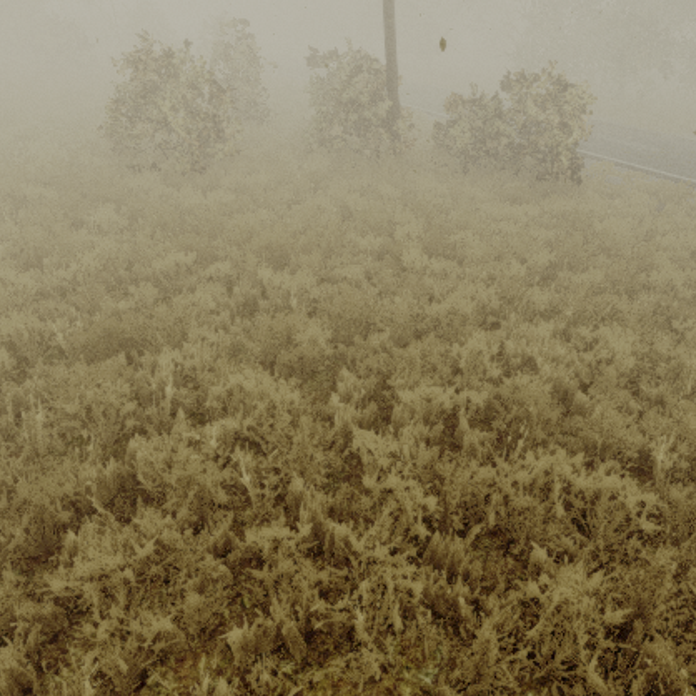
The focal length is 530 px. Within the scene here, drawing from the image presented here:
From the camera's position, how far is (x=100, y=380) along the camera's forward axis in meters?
4.84

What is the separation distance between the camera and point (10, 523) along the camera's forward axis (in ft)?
13.4

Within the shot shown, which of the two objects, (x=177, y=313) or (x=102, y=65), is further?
(x=102, y=65)

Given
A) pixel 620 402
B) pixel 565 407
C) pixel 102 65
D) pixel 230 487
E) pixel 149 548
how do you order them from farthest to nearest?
pixel 102 65, pixel 565 407, pixel 620 402, pixel 230 487, pixel 149 548

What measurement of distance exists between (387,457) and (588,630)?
2.00 m

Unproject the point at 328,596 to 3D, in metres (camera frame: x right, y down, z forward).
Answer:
(-0.12, 1.70, 3.98)

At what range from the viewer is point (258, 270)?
23.6 feet

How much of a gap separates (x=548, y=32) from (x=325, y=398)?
30644mm

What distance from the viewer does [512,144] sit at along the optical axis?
40.1 ft

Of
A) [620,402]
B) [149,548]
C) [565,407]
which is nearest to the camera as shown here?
[149,548]

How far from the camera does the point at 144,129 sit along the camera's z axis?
11.1m

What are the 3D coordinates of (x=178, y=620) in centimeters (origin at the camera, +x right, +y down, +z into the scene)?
(-107, 173, 377)

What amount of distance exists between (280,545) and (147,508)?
1.01 metres

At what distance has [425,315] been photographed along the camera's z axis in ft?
22.3

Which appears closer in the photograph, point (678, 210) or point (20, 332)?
point (20, 332)

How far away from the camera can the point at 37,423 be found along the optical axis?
4.92m

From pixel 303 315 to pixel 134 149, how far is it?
8.35 m

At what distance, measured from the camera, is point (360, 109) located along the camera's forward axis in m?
12.6

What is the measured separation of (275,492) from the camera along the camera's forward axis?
4.57 metres

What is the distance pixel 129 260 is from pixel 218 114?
5297 millimetres

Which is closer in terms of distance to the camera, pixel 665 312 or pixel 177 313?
pixel 177 313

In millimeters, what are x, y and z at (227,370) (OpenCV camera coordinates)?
(-1093, 175, 5042)
